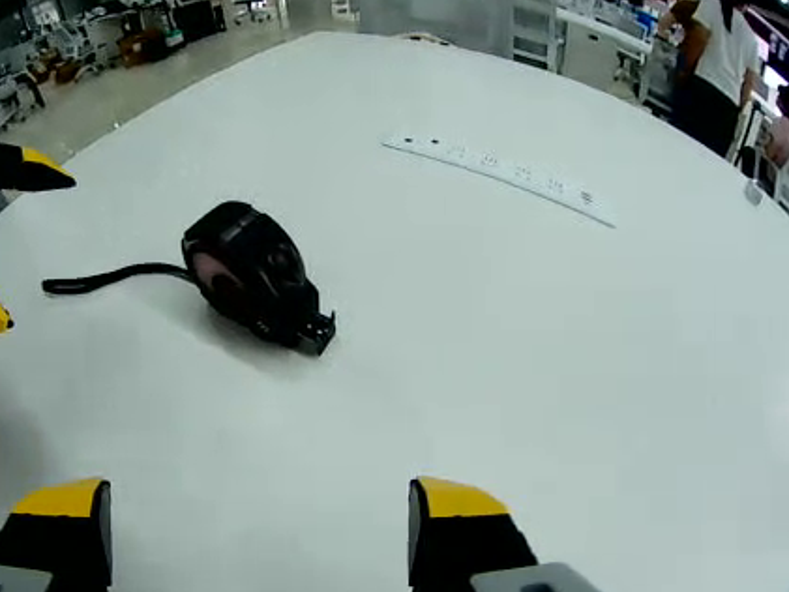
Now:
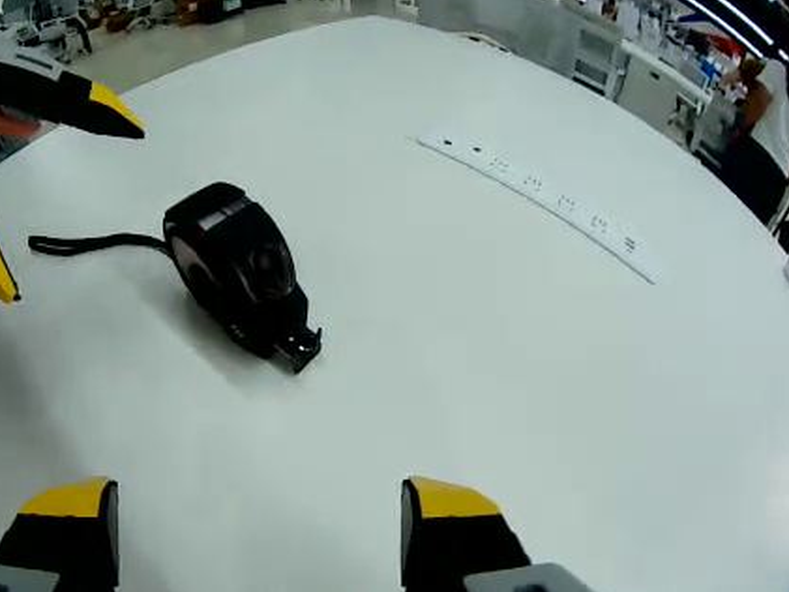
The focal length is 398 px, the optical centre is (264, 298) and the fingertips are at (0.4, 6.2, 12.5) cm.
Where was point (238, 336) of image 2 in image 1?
[264, 330]
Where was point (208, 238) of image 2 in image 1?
[231, 248]
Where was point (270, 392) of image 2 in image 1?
[296, 377]
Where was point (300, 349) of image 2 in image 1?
[319, 333]
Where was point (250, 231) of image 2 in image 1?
[264, 236]
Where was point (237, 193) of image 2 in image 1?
[245, 208]
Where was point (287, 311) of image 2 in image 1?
[301, 304]
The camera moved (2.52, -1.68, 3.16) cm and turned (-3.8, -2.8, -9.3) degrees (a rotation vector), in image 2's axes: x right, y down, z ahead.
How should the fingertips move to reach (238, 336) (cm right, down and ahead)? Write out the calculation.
Same point in image 1: (264, 330)
Lens distortion: small
Corrected for the turn = (264, 330) rotated by (3.8, 2.8, 9.3) degrees = (280, 305)
Disparity in x = 280 - 238 = 42 px
Pixels from centre = 280 - 264 = 16 px
Depth = (focal length · move right - pixels from centre · move ahead) / disparity = (398 · 2.52 - 16 · 3.16) / 42 = (1002.96 - 50.56) / 42 = 952.4 / 42 = 22.7 cm
Right of the camera = (x - centre x) · depth / focal length = (238 - 264) · 22.7 / 398 = -1.5 cm
Down from the camera = (y - centre y) · depth / focal length = (336 - 298) · 22.7 / 398 = 2.2 cm
From the fingertips = (right, down, depth) - fingertips = (-1.5, 2.2, 22.7) - (0.4, 6.2, 12.5) = (-1.9, -4.0, 10.2) cm
Between the fingers? no
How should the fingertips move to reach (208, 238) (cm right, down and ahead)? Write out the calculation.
Same point in image 1: (231, 248)
Lens distortion: small
Corrected for the turn = (231, 248) rotated by (3.8, 2.8, 9.3) degrees = (261, 218)
Disparity in x = 261 - 208 = 53 px
Pixels from centre = 261 - 264 = -3 px
Depth = (focal length · move right - pixels from centre · move ahead) / disparity = (398 · 2.52 - (-3) · 3.16) / 53 = (1002.96 - (-9.48)) / 53 = 1012.44 / 53 = 19.1 cm
Right of the camera = (x - centre x) · depth / focal length = (208 - 264) · 19.1 / 398 = -2.7 cm
Down from the camera = (y - centre y) · depth / focal length = (238 - 298) · 19.1 / 398 = -2.9 cm
From the fingertips = (right, down, depth) - fingertips = (-2.7, -2.9, 19.1) - (0.4, 6.2, 12.5) = (-3.1, -9.1, 6.6) cm
Between the fingers? no
